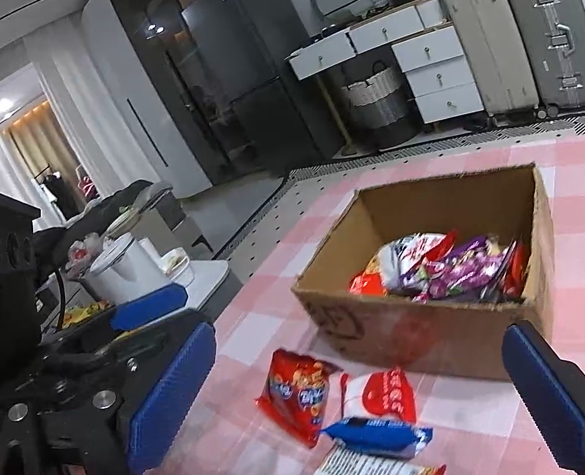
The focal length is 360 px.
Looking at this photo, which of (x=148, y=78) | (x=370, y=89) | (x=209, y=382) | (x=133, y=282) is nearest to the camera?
(x=209, y=382)

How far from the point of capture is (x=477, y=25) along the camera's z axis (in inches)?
55.99

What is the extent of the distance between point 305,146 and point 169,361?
253.1 cm

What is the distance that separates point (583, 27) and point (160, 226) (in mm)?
2272

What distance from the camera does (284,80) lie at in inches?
88.71

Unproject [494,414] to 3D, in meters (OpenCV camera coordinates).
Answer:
(0.158, 0.148, 0.233)

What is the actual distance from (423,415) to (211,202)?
3242mm

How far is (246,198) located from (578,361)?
281.1cm

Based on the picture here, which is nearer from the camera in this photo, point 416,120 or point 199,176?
point 416,120

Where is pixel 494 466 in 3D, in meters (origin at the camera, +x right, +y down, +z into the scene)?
(0.142, 0.177, 0.198)

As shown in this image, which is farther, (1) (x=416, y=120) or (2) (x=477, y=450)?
(1) (x=416, y=120)

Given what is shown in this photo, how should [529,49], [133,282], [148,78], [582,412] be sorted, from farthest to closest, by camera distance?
1. [148,78]
2. [529,49]
3. [133,282]
4. [582,412]

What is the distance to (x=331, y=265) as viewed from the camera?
0.372 meters

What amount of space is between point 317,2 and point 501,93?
4.680ft

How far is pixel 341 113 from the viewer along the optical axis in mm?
2436

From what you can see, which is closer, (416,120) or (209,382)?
(209,382)

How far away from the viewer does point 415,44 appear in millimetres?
1686

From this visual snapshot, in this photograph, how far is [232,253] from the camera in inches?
89.34

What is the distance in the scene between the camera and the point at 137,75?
304.6cm

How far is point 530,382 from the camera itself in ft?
0.262

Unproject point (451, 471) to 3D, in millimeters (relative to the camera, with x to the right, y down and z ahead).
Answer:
(114, 186, 216)

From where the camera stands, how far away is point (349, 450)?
0.783 feet

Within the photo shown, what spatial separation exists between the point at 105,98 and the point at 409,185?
153.28 inches
